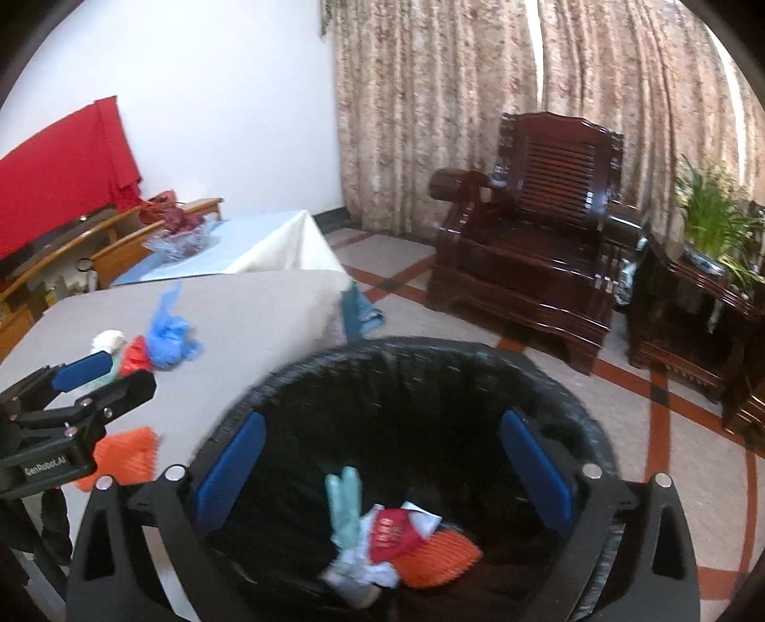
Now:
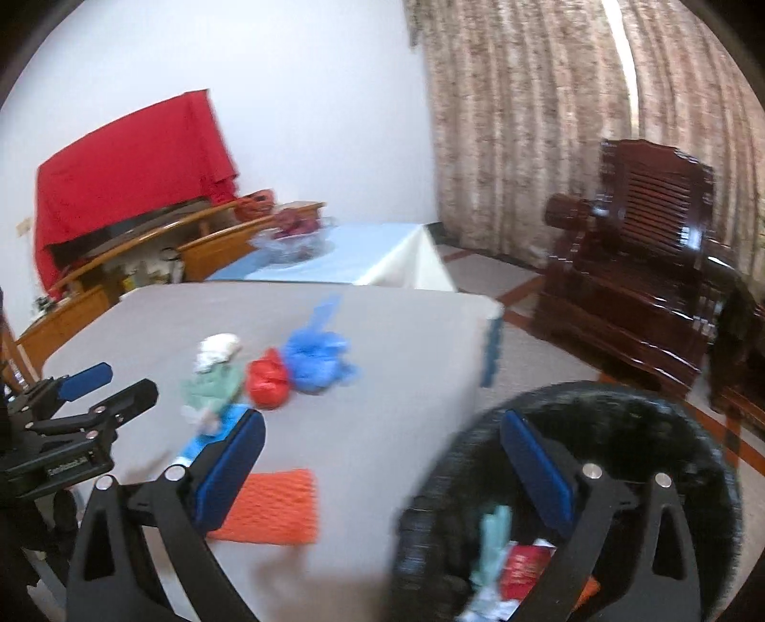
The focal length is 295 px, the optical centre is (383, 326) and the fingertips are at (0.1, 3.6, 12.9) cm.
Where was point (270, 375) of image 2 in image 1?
[133, 357]
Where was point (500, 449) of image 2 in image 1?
[297, 404]
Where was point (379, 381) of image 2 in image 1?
[217, 354]
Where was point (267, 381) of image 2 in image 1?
[131, 362]
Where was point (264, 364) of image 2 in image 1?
[130, 349]
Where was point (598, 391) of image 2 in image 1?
[406, 344]
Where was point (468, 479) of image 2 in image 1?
[271, 431]
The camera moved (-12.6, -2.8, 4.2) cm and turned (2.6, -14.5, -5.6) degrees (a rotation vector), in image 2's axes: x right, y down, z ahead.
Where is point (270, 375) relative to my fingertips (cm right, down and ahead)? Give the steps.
Match in image 1: (133, 357)
Lens distortion: too large to triangulate
Depth ≈ 30.9 cm
Right of the camera ≈ -12.6 cm
Down from the camera ≈ 5.4 cm
From the fingertips = (right, down, depth) - fingertips = (-12.6, 5.4, 30.9) - (0.1, 3.6, 12.9) = (-12.7, 1.8, 18.0) cm
Between the fingers? no
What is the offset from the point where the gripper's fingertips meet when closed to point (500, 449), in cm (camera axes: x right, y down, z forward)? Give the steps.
Match in image 1: (297, 404)
Lens distortion: too large to triangulate
Depth ≈ 23.2 cm
Right of the camera ≈ 10.4 cm
Down from the camera ≈ 11.0 cm
From the fingertips = (right, down, depth) - fingertips = (10.4, 11.0, 23.2) - (0.1, 3.6, 12.9) = (10.3, 7.4, 10.3) cm
Between the fingers? no
